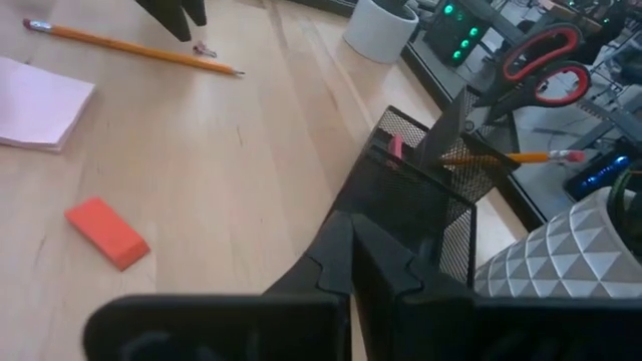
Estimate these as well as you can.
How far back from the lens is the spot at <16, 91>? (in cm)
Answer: 23cm.
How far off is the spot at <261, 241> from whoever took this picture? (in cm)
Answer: 24cm.
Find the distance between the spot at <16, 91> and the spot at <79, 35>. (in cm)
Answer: 10cm.
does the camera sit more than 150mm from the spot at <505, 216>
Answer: Yes.
